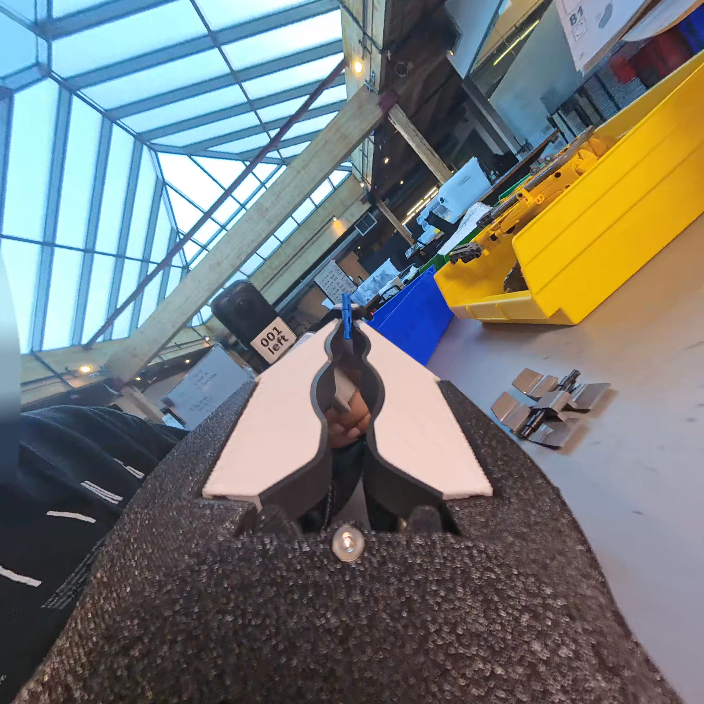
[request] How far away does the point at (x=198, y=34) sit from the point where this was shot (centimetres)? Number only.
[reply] 382.9
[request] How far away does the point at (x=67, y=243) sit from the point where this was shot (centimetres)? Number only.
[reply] 453.5
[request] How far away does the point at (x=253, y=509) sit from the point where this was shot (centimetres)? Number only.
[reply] 6.1
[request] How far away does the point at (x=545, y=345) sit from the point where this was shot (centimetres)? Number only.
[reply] 28.2
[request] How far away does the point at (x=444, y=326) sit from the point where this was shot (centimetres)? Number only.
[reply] 56.1
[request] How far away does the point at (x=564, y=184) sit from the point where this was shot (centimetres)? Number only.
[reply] 28.8
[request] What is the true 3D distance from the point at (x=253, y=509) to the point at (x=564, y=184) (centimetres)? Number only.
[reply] 37.6
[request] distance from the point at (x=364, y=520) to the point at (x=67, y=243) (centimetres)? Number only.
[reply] 637.3
